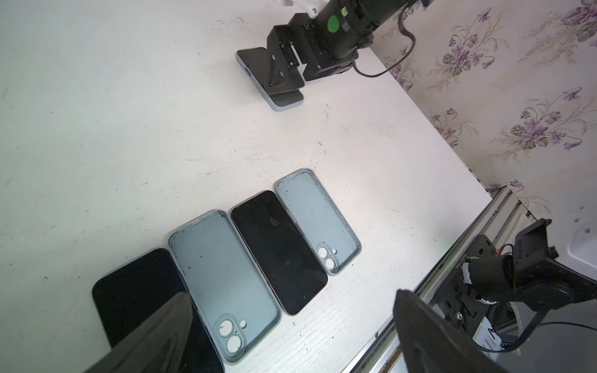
Query: If a conveyor moved the bare black phone sideways until it reached the gripper, would it carry the bare black phone right or left in the camera image?
Result: Right.
Query: Where would you grab the bare black phone, its right or left side, to pull it out toward the nearest side edge of the image?
Result: Left.
